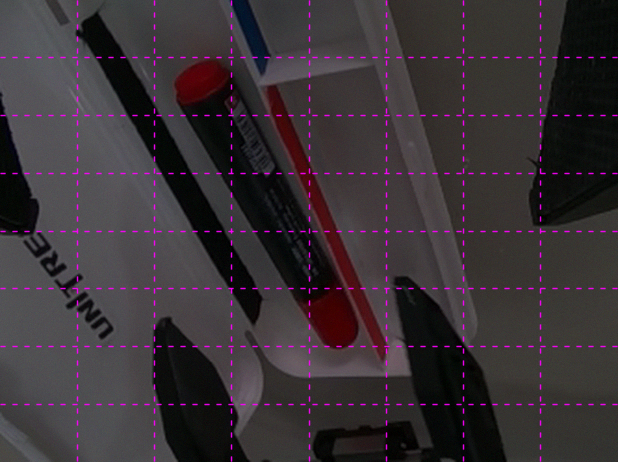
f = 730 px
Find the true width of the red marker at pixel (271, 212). 1.7 centimeters
